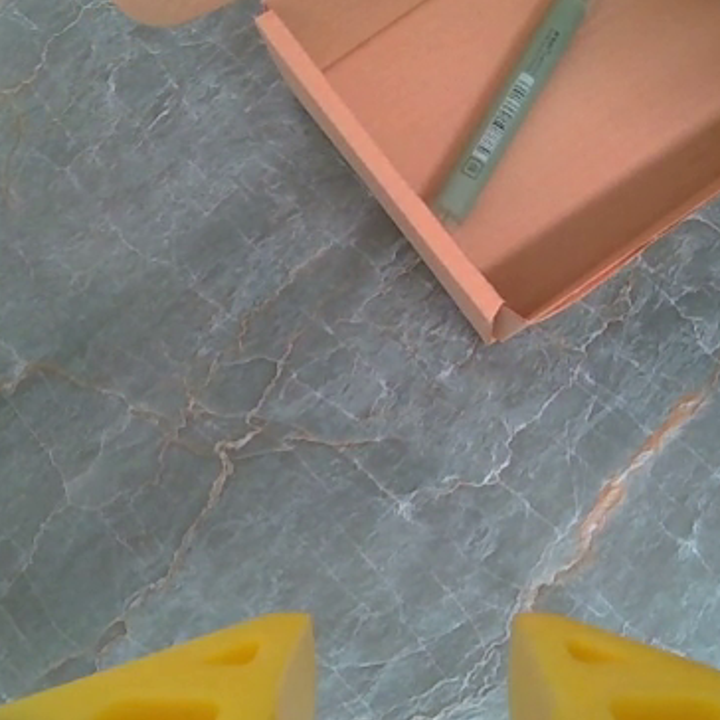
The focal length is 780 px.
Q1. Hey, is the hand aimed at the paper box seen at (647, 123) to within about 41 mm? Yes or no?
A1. No.

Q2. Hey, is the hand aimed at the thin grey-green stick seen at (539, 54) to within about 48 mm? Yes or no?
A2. No.

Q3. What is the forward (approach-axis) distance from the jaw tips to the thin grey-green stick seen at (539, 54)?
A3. The thin grey-green stick seen at (539, 54): 18.7 cm.

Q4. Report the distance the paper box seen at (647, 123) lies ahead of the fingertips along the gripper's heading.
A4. Close to 17.3 cm.

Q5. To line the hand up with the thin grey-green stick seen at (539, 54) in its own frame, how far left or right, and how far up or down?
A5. Go 3.9 cm right and 5.3 cm up.

